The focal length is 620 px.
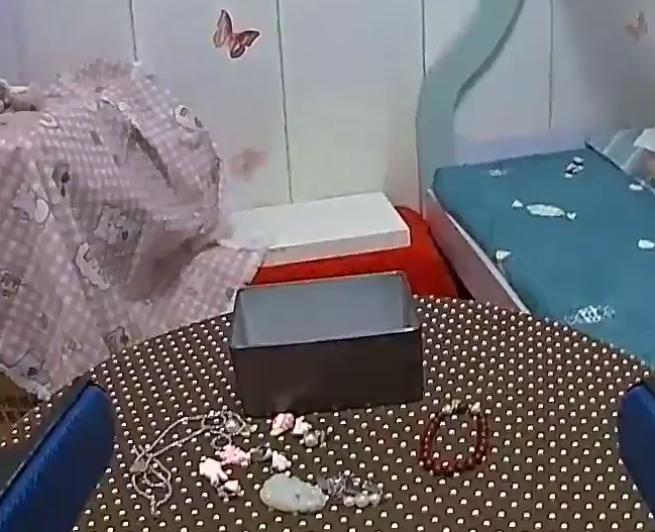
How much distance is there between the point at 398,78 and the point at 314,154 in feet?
1.05

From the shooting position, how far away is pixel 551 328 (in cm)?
54.2

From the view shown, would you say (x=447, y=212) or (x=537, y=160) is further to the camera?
(x=537, y=160)

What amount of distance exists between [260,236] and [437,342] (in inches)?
42.34

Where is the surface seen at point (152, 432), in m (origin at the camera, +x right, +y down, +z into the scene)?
(-0.138, 0.133, 0.467)

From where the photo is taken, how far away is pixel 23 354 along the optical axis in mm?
1028

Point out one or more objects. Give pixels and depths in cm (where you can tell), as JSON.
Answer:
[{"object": "red bead bracelet", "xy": [456, 438]}, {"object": "open grey box", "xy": [326, 344], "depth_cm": 44.9}, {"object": "pale pendant", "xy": [294, 492], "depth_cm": 39.4}, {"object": "silver chain", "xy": [143, 464]}]

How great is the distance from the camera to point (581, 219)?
1389mm

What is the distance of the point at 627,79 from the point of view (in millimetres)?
1727

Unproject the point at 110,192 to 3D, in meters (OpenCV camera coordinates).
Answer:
(-0.401, -0.130, 1.095)

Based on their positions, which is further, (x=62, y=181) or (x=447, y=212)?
(x=447, y=212)

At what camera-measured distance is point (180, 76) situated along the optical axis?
1595mm

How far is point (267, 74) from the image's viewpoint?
5.329 ft

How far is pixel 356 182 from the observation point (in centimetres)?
178.7

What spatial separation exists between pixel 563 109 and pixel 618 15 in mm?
349

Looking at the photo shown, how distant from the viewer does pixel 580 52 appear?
1.68 m

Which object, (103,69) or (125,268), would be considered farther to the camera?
(103,69)

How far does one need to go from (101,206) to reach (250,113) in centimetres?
70.0
